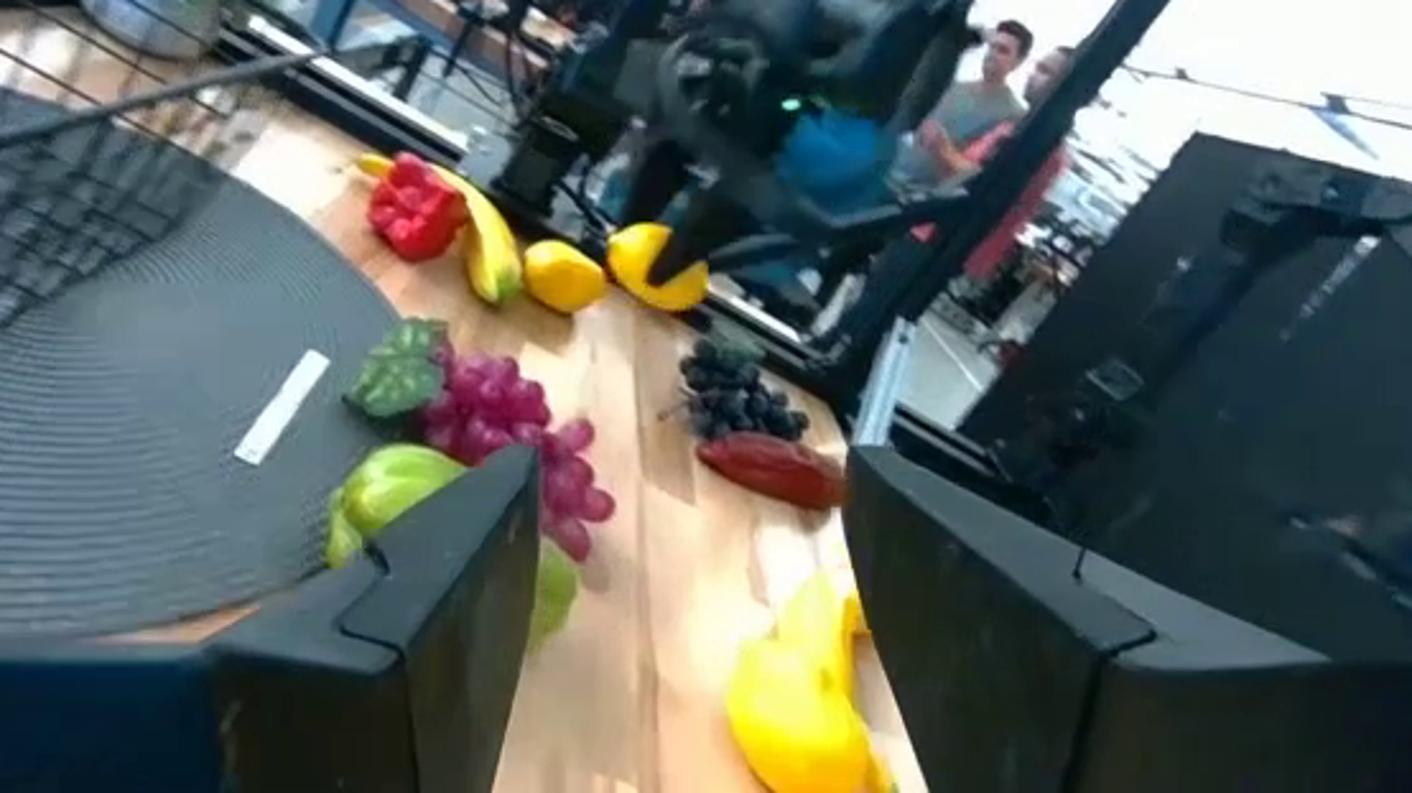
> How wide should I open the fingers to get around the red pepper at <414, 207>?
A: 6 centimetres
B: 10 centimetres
A
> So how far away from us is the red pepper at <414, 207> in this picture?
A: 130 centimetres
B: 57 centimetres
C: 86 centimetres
B
